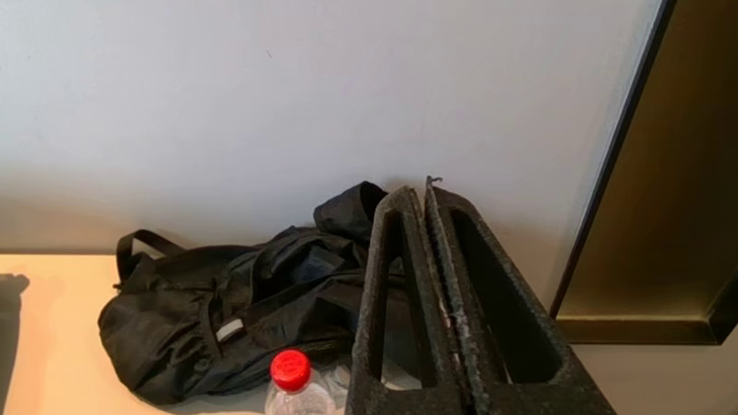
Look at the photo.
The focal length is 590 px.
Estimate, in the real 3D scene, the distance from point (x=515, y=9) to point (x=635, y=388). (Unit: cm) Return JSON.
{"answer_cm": 92.4}
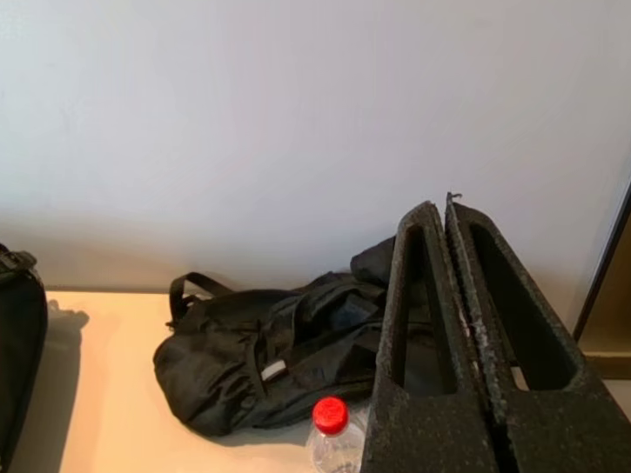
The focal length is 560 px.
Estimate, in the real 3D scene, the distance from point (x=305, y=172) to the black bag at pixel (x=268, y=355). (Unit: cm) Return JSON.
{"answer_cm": 24.1}
